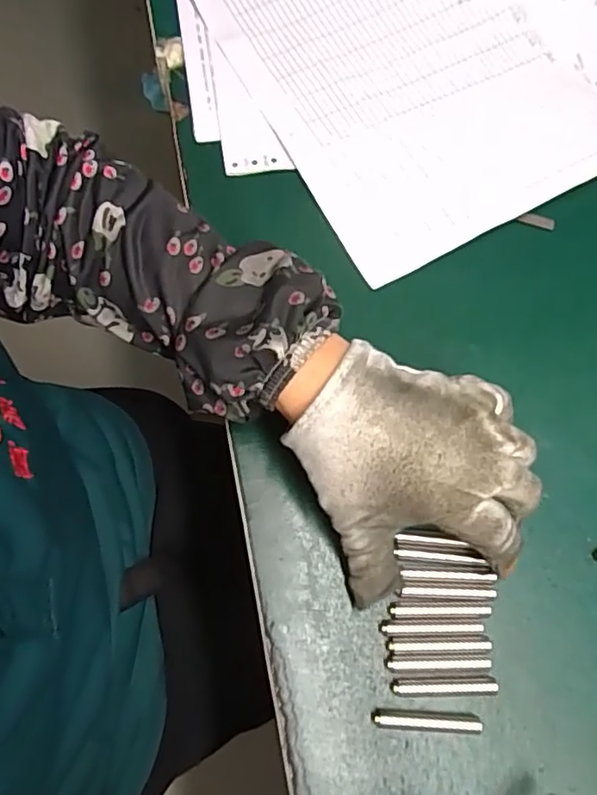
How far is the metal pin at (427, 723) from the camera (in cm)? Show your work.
Endpoints: (371, 718), (483, 724)
Real size ≈ 5.2 cm
Size in pixels = √((483 − 371)² + (724 − 718)²) = 112 px
Focal length ≈ 600 px
Depth = focal length × real size / size in pixels = 600 × 5.2 / 112 = 27.9 cm
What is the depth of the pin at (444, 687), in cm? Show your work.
Endpoints: (390, 688), (498, 685)
Real size ≈ 5.1 cm
Size in pixels = √((498 − 390)² + (688 − 685)²) = 108 px
Depth = focal length × real size / size in pixels = 600 × 5.1 / 108 = 28.3 cm
